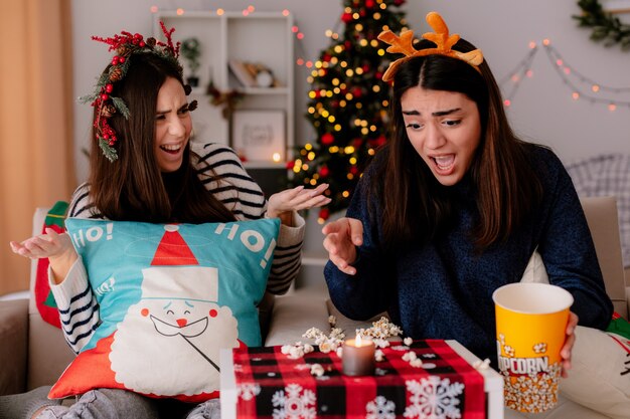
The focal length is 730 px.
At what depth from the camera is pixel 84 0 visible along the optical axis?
447 centimetres

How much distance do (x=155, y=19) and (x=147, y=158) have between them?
8.99 ft

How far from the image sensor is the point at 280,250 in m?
1.86

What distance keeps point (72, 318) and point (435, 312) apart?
32.5 inches

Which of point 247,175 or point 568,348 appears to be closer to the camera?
point 568,348

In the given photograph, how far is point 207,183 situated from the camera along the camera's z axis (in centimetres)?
194

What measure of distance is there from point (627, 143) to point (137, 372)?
376 cm

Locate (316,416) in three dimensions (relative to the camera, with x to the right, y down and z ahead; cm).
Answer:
(0, 29, 102)

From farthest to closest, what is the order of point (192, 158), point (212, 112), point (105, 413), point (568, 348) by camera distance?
point (212, 112) → point (192, 158) → point (105, 413) → point (568, 348)

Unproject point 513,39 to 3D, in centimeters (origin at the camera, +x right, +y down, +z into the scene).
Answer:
(122, -104, 449)

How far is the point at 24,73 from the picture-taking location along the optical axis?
382cm

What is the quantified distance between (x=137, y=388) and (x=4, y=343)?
0.53 m

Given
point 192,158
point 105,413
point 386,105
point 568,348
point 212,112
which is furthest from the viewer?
point 212,112

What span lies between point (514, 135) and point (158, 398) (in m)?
1.00

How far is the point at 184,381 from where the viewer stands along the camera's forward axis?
1.54 metres

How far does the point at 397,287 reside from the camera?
173cm

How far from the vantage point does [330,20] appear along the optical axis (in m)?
4.57

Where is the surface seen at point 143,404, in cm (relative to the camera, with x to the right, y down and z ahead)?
(-36, 41, 155)

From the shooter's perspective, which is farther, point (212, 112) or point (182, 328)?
point (212, 112)

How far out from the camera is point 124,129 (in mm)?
1809

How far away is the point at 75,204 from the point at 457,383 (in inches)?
47.2

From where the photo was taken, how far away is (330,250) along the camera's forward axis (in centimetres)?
139
